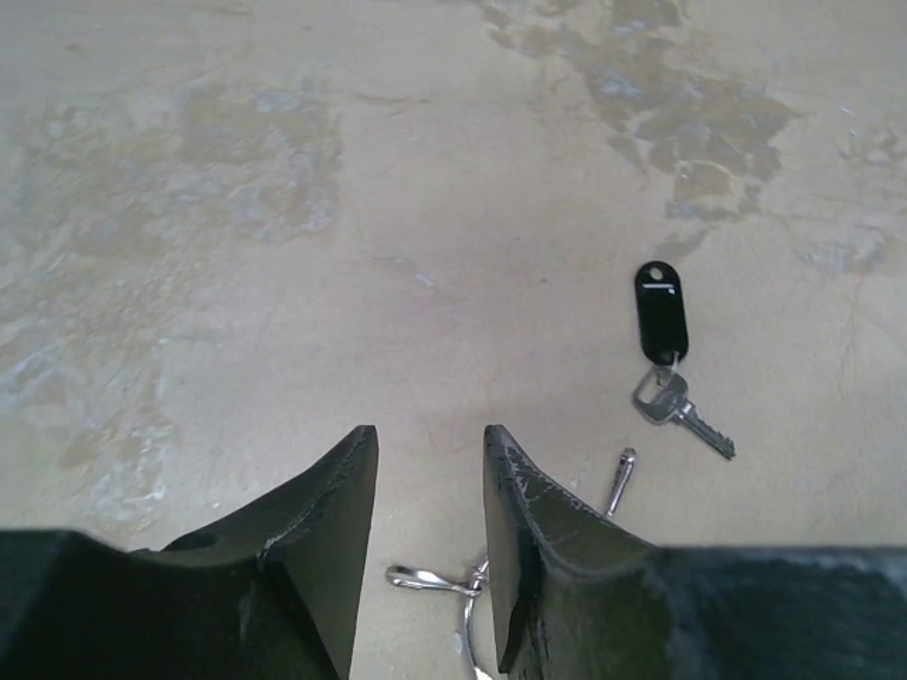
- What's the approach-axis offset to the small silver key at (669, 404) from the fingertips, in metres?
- 0.063 m
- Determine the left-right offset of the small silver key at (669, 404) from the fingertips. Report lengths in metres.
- right by 0.101 m
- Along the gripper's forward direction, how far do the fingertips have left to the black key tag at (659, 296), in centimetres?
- 10.4 cm
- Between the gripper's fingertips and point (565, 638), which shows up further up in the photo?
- the gripper's fingertips
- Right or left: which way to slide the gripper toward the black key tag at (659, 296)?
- right
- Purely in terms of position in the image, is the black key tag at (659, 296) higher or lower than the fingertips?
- higher
